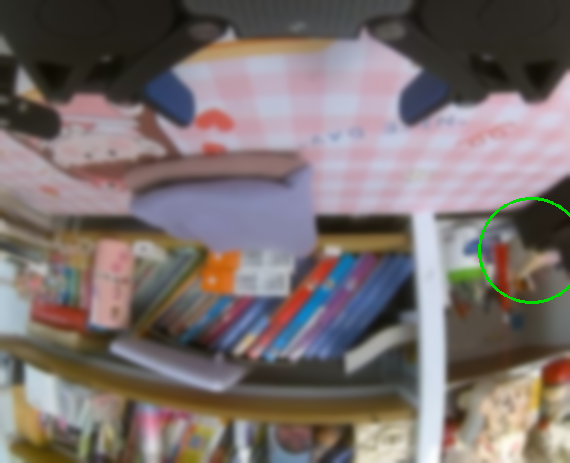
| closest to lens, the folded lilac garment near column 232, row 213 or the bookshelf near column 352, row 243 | the folded lilac garment |
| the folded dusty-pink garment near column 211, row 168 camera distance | 29.6 centimetres |
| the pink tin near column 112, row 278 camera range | 50.1 centimetres |
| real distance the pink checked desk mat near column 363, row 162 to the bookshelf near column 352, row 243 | 20.0 centimetres |
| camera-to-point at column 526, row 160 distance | 28.5 centimetres |
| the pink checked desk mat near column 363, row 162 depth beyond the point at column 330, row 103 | 8.9 centimetres |
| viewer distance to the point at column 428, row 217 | 46.7 centimetres |
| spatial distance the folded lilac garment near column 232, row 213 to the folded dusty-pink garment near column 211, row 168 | 4.9 centimetres |
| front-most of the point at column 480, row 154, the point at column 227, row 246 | the point at column 480, row 154 |
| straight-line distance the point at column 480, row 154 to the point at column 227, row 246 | 34.1 centimetres |
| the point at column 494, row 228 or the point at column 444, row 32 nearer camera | the point at column 444, row 32 |
